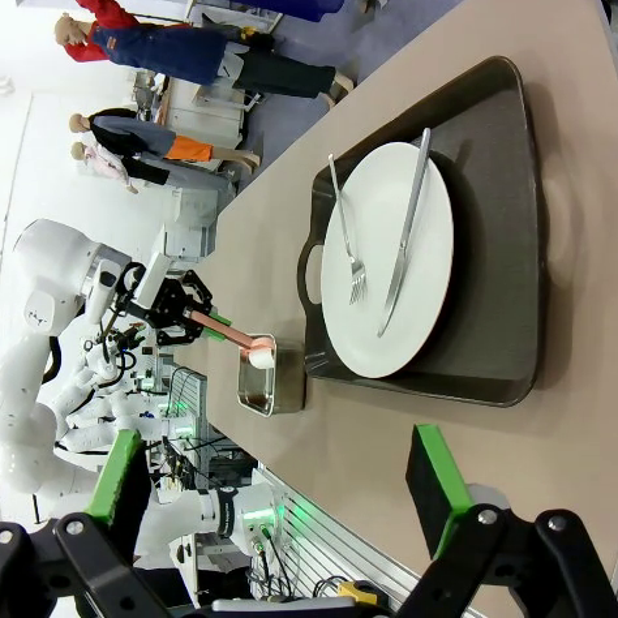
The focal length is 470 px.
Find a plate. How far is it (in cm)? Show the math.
Pixel: (378, 188)
Opposite edges: (375, 376), (398, 144)
Span in the image = sqrt((398 - 375)^2 + (376 - 144)^2) = 233 px
Real span: about 25.3 cm
Depth = focal length * real span / span in the image = 470 * 25.3 / 233 = 51.0 cm
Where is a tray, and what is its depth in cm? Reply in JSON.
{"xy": [479, 356], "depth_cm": 38.6}
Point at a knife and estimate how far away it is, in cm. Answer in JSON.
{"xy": [398, 273], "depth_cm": 47.9}
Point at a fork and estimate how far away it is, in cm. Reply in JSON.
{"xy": [357, 269], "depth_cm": 56.1}
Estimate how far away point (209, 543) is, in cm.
223.7
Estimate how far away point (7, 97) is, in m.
4.742
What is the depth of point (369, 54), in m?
2.240
